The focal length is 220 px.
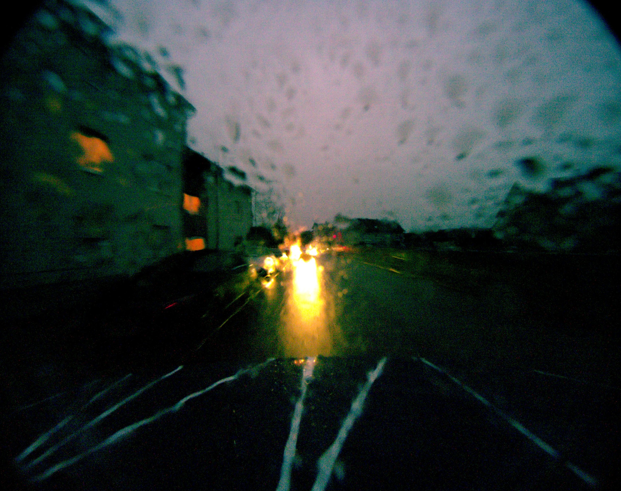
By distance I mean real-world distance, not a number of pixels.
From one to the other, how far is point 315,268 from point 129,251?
417 inches

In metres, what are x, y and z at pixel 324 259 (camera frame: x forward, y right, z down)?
(25.88, 1.49, 1.39)

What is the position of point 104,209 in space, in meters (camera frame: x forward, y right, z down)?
(7.12, -6.76, -1.26)

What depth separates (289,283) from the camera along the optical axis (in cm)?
991

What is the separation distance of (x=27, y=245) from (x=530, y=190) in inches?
1835

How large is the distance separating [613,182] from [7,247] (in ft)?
173

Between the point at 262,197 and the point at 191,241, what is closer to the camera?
the point at 191,241

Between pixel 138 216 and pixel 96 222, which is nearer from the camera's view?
pixel 96 222

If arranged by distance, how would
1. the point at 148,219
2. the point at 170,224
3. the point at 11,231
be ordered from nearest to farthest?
the point at 11,231, the point at 148,219, the point at 170,224

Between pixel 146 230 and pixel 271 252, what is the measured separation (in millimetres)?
6547

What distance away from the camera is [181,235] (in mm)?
10463

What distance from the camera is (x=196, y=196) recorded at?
12.2 meters

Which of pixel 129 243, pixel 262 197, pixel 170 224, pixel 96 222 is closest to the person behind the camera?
pixel 96 222

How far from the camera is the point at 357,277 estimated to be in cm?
1103

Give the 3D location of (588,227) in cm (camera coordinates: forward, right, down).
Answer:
(2692, 3417, -256)

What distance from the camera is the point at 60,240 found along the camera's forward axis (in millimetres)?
6002

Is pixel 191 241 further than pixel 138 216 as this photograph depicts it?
Yes

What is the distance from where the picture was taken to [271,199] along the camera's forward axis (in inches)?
646

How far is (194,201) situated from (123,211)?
5211 mm

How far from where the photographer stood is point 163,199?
9.43 metres

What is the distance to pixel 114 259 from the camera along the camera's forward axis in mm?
7446

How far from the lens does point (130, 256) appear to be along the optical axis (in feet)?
26.2

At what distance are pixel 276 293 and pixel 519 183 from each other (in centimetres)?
4342
